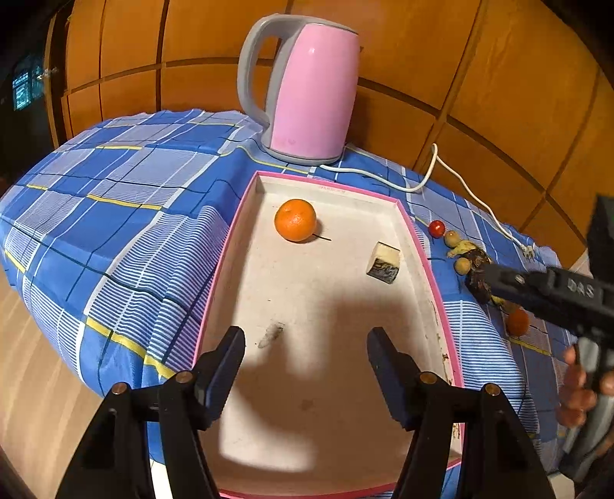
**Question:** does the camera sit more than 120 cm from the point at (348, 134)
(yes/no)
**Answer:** No

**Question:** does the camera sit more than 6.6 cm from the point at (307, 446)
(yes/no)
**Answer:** Yes

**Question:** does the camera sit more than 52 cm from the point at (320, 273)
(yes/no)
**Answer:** No

